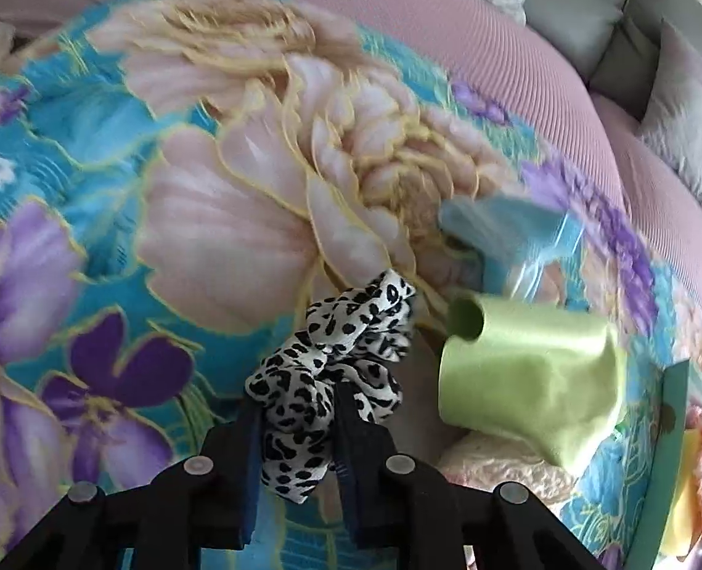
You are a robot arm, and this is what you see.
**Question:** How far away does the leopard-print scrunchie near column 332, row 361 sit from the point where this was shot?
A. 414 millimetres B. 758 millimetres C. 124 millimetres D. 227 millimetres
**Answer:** C

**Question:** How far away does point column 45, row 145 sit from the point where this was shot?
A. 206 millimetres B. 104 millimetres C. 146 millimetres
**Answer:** C

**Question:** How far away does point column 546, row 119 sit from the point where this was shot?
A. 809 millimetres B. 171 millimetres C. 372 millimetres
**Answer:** C

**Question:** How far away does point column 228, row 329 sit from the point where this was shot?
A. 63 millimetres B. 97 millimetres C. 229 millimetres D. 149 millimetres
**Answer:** D

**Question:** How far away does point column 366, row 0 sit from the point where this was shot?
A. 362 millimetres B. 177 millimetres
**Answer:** A

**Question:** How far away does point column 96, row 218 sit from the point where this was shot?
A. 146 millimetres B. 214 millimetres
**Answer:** A

